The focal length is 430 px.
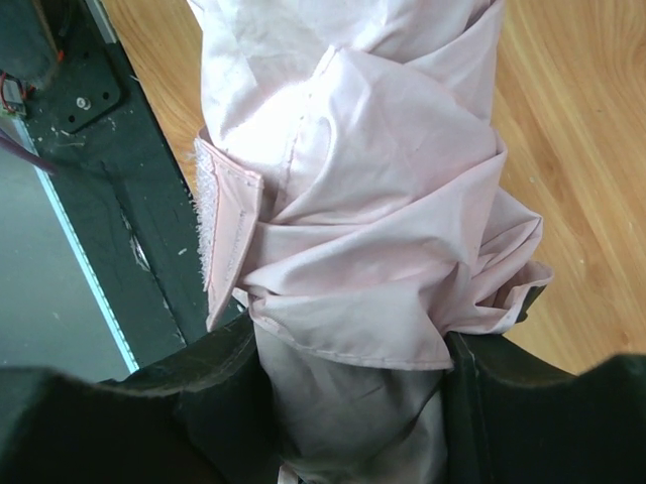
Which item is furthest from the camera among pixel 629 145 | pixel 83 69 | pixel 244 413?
pixel 83 69

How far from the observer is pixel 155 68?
0.379 metres

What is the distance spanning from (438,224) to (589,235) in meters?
0.262

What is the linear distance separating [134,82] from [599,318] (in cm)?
42.1

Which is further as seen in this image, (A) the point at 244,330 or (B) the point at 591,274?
(B) the point at 591,274

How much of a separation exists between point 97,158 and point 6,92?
109 mm

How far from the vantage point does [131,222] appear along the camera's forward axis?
39.4cm

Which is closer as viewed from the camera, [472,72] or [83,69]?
[472,72]

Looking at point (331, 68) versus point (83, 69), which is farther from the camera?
point (83, 69)

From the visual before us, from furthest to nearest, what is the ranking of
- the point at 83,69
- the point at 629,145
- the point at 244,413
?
the point at 83,69
the point at 629,145
the point at 244,413

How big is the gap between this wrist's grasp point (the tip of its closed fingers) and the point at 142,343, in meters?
0.311

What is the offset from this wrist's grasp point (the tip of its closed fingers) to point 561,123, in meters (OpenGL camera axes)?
(0.164, 0.102, -0.144)

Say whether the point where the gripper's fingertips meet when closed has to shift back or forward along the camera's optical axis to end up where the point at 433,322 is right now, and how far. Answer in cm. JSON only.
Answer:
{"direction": "back", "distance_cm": 5.1}

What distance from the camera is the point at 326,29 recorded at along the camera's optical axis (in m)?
0.090

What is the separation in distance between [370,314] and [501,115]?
0.266 metres

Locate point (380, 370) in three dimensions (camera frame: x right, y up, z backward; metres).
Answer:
(0.013, -0.029, -0.097)

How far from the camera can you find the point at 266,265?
100 mm

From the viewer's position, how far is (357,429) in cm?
10.0

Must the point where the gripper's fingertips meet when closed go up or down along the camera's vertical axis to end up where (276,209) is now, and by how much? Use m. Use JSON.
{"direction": "up", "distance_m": 0.024}

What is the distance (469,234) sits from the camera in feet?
0.317

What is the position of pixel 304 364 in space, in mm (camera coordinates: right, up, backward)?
(-4, -28, -98)

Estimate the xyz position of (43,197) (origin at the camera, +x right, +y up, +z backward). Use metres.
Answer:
(-0.257, 0.042, -0.418)

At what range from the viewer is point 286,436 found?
105 mm

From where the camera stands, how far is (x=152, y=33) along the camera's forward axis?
1.238 feet

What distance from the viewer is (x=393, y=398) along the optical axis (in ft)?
0.326

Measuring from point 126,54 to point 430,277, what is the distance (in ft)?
1.294

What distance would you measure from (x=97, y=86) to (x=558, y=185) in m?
0.384
